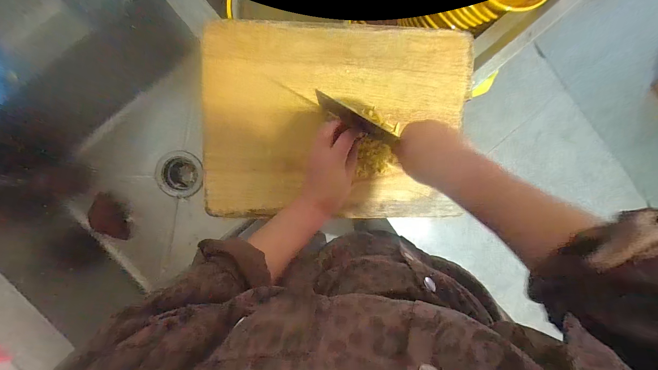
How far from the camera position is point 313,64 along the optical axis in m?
0.46

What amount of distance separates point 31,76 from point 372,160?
0.60 meters

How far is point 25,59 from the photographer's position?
1.504 feet

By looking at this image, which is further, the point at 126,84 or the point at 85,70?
the point at 126,84

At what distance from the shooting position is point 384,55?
18.12 inches

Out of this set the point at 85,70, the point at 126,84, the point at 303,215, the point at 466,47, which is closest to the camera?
the point at 303,215

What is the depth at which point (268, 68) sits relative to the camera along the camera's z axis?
0.44 meters

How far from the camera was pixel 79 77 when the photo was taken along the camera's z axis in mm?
537

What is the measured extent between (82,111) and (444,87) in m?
0.71

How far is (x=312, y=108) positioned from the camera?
1.469 ft

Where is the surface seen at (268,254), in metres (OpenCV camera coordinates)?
(-0.088, 0.102, 0.408)

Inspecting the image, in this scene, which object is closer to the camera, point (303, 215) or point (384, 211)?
point (303, 215)

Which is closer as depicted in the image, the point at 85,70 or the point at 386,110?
the point at 386,110

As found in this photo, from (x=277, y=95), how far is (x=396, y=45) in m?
0.21

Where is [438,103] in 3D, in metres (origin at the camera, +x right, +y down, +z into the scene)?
(0.183, -0.136, 0.465)

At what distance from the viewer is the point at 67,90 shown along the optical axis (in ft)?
1.74

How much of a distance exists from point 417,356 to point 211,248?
239 mm

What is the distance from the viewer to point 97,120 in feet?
1.97

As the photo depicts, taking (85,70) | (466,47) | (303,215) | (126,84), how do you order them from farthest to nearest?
(126,84), (85,70), (466,47), (303,215)

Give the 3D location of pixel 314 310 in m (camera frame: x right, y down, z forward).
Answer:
(-0.010, 0.088, 0.195)

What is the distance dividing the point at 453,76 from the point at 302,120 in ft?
0.86

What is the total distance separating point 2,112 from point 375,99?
0.62 meters

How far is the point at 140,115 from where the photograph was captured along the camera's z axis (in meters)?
0.66
